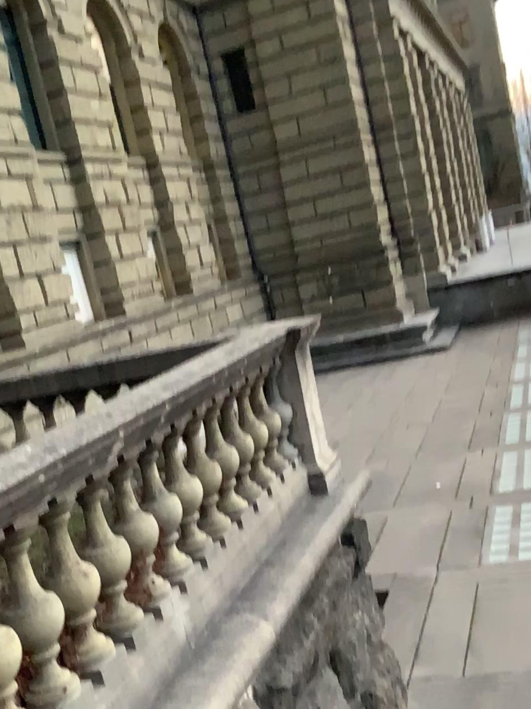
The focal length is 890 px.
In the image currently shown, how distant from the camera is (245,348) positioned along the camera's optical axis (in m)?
4.76

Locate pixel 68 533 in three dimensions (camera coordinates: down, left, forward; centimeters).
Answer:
(64, 70, 312)

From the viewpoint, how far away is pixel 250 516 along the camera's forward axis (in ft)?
15.4

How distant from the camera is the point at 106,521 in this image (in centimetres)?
340

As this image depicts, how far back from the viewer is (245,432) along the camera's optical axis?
4.86 m

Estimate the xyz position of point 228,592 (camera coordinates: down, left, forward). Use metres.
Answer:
(1.10, 0.17, 4.09)

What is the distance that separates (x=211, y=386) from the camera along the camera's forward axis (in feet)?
14.2

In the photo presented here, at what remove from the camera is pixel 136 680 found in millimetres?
3212

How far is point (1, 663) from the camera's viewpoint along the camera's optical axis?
2.66 meters

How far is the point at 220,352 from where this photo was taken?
181 inches

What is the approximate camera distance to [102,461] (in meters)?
3.35
